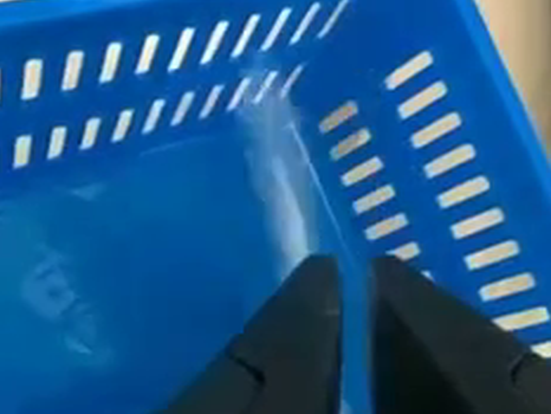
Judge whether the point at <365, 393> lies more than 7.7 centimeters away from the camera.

Yes

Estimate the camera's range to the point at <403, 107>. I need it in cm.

16.6

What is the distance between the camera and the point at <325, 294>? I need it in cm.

9.1

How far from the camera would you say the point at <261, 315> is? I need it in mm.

85

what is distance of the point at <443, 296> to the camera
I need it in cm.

9.1

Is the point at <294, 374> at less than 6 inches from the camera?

Yes

